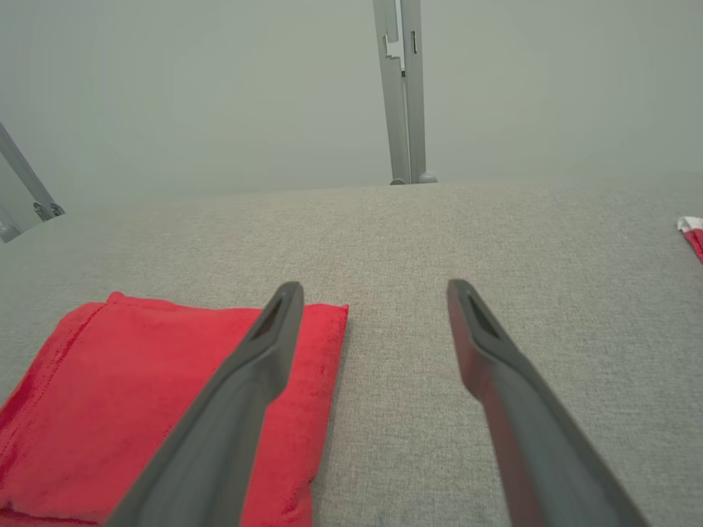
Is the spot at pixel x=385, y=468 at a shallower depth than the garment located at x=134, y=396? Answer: Yes
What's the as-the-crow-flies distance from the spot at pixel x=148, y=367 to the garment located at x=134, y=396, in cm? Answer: About 2.1 centimetres apart.
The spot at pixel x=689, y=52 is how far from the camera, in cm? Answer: That's 46.7 centimetres.
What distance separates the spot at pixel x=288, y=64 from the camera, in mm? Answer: Close to 599 millimetres.
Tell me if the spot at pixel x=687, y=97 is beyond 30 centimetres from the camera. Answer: Yes
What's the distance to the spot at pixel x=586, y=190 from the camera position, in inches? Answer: 14.5 inches or so.
